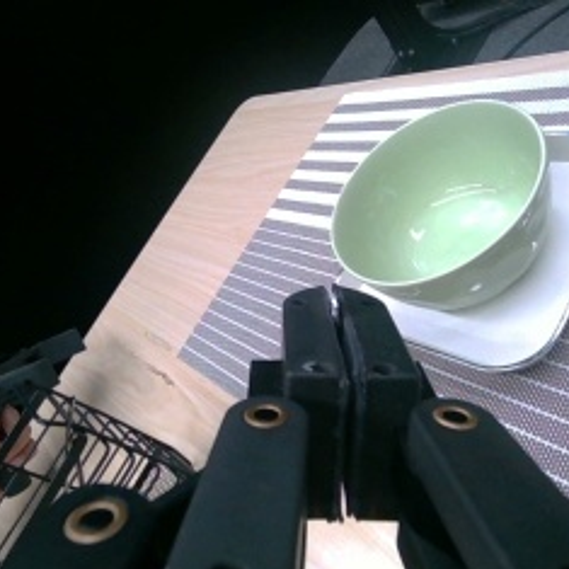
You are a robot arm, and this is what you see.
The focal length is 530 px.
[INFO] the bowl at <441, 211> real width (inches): 4.6
